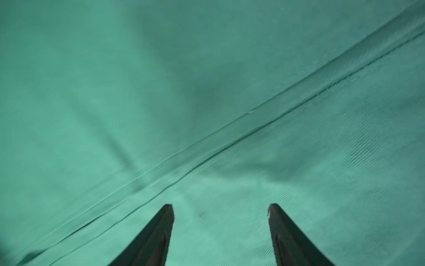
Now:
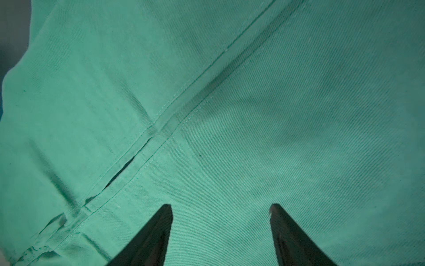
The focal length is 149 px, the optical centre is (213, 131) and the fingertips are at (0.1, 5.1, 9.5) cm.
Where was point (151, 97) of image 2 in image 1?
[141, 146]
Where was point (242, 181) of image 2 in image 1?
[248, 240]
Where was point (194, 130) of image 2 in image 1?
[197, 188]
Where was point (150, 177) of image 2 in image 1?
[132, 233]
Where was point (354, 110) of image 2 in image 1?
[371, 185]
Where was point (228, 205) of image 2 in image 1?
[228, 263]
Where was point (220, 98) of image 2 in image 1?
[235, 158]
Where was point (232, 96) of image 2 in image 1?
[249, 158]
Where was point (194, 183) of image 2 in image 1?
[190, 241]
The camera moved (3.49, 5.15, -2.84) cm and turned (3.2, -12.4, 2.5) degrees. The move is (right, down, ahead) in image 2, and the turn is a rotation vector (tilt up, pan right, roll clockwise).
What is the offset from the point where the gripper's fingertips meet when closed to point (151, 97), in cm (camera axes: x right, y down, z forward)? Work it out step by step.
In image 1: (141, 146)
Lens distortion: small
Without the rotation = (141, 146) rotated by (-3.2, 12.4, -2.5) degrees = (178, 155)
Parallax in y = 155 - 97 = 58 px
Pixels from centre = 155 - 131 = 24 px
Depth = (focal length * move down - pixels from centre * move ahead) / parallax = (149 * 5.15 - 24 * (-2.84)) / 58 = (767.35 - (-68.16)) / 58 = 835.51 / 58 = 14.4 cm
Right of the camera: about -6.1 cm
Down from the camera: about -3.0 cm
Offset = (right, down, depth) - fingertips = (-6.1, -3.0, 14.4) - (0.1, 5.1, 9.5) = (-6.2, -8.1, 4.9) cm
Would closing now pinch that exact spot? no
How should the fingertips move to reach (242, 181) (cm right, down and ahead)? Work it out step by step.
In image 1: (248, 240)
Lens distortion: small
Without the rotation = (248, 240) rotated by (-3.2, 12.4, -2.5) degrees = (293, 261)
Parallax in y = 261 - 181 = 80 px
Pixels from centre = 261 - 131 = 130 px
Depth = (focal length * move down - pixels from centre * move ahead) / parallax = (149 * 5.15 - 130 * (-2.84)) / 80 = (767.35 - (-369.2)) / 80 = 1136.55 / 80 = 14.2 cm
Right of the camera: about 2.7 cm
Down from the camera: about 4.5 cm
Offset = (right, down, depth) - fingertips = (2.7, 4.5, 14.2) - (0.1, 5.1, 9.5) = (2.6, -0.6, 4.7) cm
Would closing now pinch that exact spot? no
